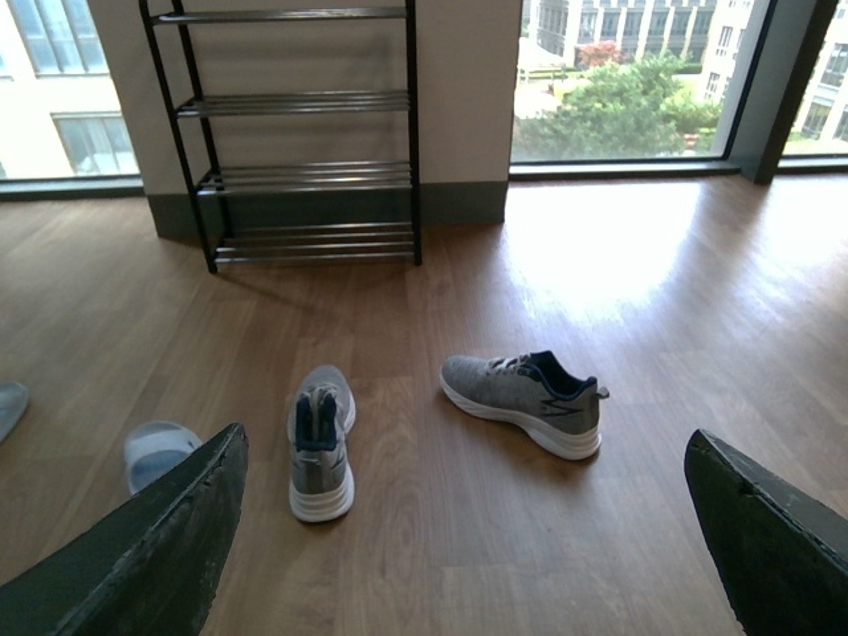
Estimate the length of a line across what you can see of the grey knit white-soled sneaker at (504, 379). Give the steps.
Real size ≈ 24.9 cm
Endpoints: (454, 356), (598, 424)
Size in pixels = √((598 - 454)² + (424 - 356)²) = 159 px
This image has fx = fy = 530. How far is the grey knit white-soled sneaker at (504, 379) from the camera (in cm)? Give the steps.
Depth = focal length × real size / size in pixels = 530 × 24.9 / 159 = 83.0 cm
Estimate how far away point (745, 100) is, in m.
1.721
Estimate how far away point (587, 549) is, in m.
0.641
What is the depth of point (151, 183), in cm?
133.3
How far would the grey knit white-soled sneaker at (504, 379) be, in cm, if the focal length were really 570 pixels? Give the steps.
Depth = focal length × real size / size in pixels = 570 × 24.9 / 159 = 89.3 cm
